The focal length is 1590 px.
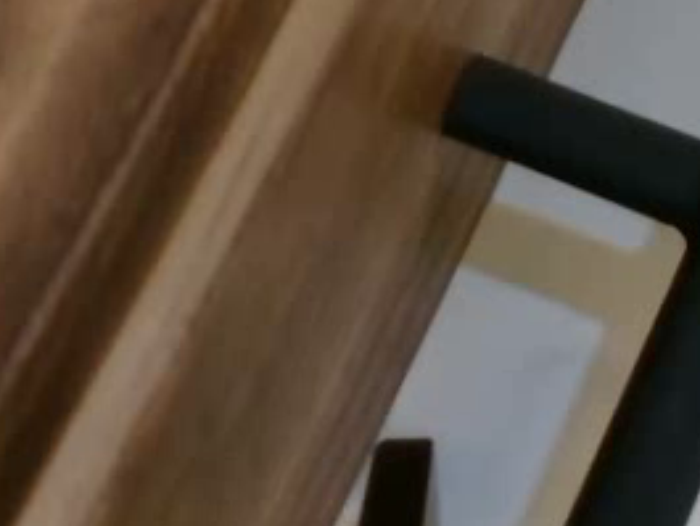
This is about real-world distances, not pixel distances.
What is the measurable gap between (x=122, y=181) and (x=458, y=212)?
121mm

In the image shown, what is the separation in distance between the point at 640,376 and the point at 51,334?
0.292 ft

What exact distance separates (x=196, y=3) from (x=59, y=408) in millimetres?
45

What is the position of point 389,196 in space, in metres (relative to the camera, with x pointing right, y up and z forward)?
(0.006, 0.010, 0.232)

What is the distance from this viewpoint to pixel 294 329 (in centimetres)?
21.3

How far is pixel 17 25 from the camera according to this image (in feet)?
0.566

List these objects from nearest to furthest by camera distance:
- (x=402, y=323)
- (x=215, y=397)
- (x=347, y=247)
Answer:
(x=215, y=397) < (x=347, y=247) < (x=402, y=323)

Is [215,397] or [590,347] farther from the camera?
[590,347]

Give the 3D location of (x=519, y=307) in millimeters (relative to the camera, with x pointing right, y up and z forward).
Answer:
(32, -9, 300)

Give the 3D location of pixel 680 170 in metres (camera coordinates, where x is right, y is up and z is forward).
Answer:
(0.048, 0.013, 0.228)

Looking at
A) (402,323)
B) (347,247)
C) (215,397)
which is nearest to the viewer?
(215,397)

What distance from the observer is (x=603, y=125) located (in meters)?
0.232

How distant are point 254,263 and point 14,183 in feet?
0.102

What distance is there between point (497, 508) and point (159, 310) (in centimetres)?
13.2

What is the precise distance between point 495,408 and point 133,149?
0.141 m

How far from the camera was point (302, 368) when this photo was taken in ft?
0.741

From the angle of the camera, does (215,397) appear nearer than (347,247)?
Yes

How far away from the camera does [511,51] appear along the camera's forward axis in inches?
10.61

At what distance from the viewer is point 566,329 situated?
0.973ft

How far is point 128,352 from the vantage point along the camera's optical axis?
0.563 feet

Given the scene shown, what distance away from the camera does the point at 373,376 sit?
273 millimetres

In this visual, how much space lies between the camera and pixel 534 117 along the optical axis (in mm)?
235
